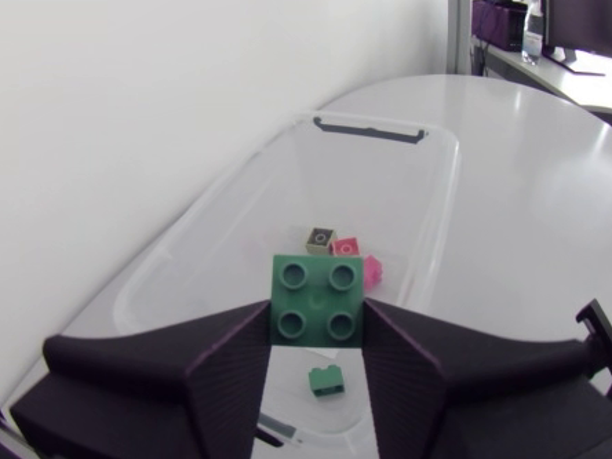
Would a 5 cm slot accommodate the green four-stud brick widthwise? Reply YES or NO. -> YES
